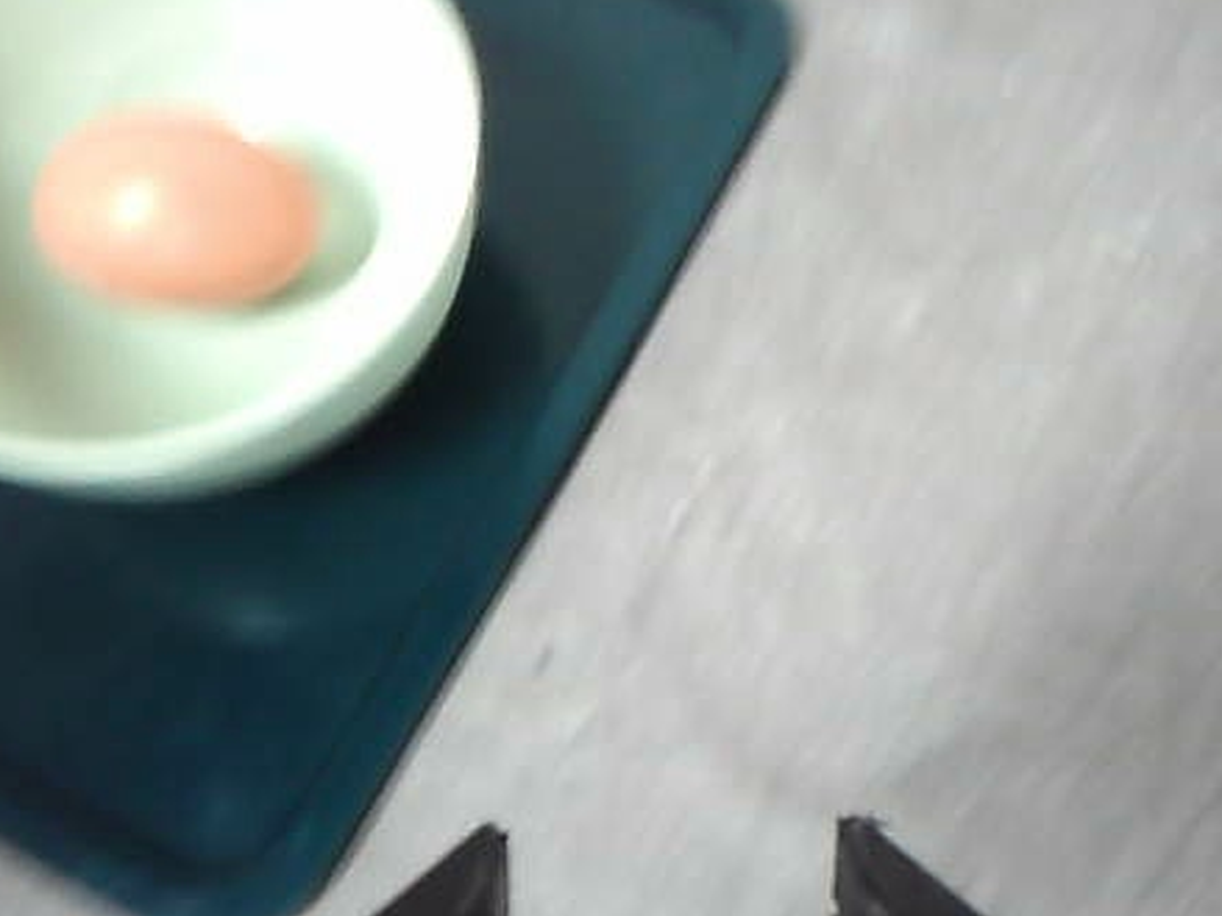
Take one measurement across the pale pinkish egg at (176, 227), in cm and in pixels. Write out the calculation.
Actual size ≈ 3.9 cm
Opposite edges: (176, 112), (176, 302)
Size in the image = 302 - 112 = 190 px
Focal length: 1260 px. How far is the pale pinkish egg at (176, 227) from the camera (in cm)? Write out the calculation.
Distance = focal length * actual size / size in the image = 1260 * 3.9 / 190 = 25.9 cm
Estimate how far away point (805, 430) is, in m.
0.286
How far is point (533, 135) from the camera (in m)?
0.309
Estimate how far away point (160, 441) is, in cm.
22.1
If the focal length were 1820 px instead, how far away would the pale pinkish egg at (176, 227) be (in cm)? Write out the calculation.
Distance = focal length * actual size / size in the image = 1820 * 3.9 / 190 = 37.4 cm
